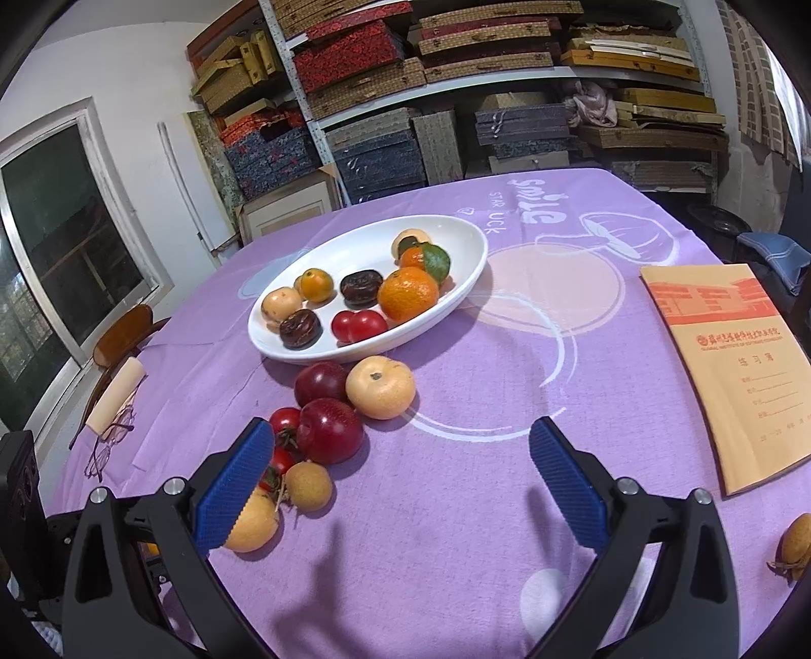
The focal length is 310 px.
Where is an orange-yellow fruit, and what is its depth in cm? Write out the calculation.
Position in the image: (409, 291)
Edges: (381, 308), (432, 277)
Span in the image = √((432 − 381)² + (308 − 277)²) = 60 px
Physical span ≈ 4.6 cm
Depth = focal length × physical span ÷ span in the image = 310 × 4.6 ÷ 60 = 23.8 cm
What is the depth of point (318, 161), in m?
1.32
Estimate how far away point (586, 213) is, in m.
0.35
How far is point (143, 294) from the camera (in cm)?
111.6
